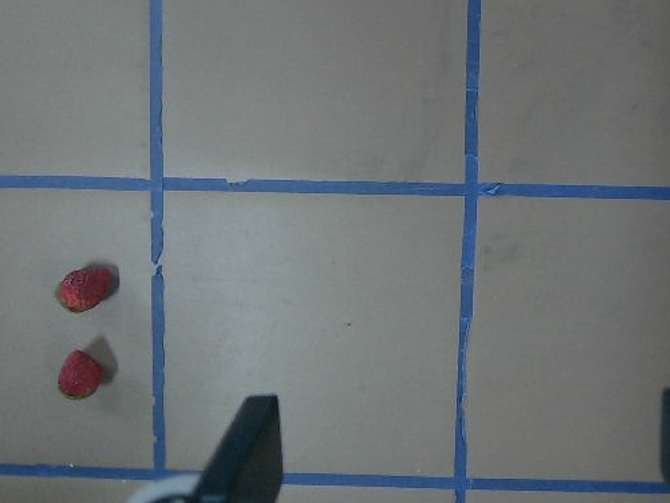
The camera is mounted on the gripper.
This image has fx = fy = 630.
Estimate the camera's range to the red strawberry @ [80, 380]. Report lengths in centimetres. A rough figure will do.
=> Roughly 47 cm
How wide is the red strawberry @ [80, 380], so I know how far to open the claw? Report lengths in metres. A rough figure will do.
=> Roughly 0.03 m
